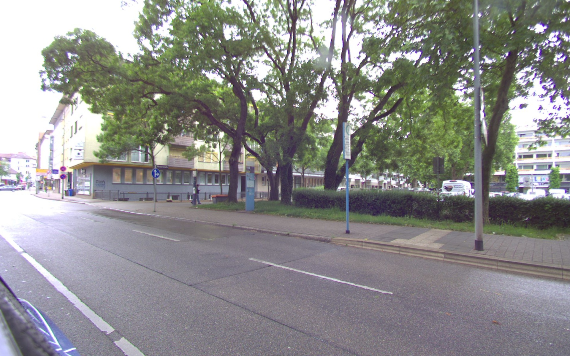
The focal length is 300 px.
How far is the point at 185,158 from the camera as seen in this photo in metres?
40.0

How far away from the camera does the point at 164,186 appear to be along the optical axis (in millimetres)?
38249

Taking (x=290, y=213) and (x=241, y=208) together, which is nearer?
(x=290, y=213)

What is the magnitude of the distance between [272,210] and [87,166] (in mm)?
27988

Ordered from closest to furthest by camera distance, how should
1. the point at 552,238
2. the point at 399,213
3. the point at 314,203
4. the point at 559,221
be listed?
1. the point at 552,238
2. the point at 559,221
3. the point at 399,213
4. the point at 314,203

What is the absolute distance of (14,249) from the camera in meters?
6.73

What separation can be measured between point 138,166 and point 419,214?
31.3m

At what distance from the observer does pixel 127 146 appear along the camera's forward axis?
2535 cm

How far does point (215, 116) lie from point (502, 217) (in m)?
19.0

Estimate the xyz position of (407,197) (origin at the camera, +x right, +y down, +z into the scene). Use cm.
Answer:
(583, 90, 1358)

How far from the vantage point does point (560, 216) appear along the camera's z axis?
1027cm

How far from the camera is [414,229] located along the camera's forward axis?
32.1 feet

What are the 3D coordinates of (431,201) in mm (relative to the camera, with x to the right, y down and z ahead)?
(6624, 1062, 12964)

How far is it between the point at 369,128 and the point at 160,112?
58.1ft

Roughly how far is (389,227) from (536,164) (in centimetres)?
9543

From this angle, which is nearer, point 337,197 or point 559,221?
point 559,221

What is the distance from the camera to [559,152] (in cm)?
7683

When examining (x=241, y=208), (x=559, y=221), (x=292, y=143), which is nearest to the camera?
(x=559, y=221)

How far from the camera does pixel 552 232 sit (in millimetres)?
8902

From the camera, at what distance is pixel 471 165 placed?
180 feet

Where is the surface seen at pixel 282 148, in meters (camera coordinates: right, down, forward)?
(0.12, -1.74, 18.49)

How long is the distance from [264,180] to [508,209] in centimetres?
4384
